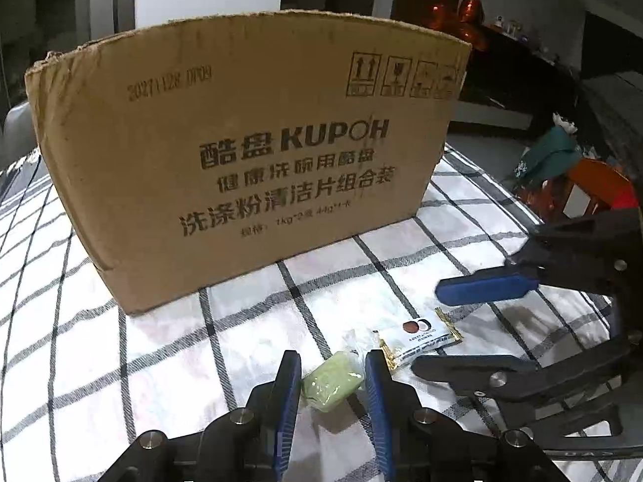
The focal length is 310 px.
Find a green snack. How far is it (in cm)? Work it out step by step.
Location: (337, 378)
Edges: (321, 364), (346, 396)
Apparent size = sqrt((346 - 321)^2 + (396 - 364)^2) = 41 px
Real size: about 1.6 cm
Depth = focal length * real size / apparent size = 310 * 1.6 / 41 = 12.1 cm
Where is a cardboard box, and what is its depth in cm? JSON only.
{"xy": [205, 151], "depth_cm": 11.4}
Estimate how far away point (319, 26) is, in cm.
9.3
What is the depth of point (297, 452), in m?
0.13
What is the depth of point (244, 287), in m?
0.18
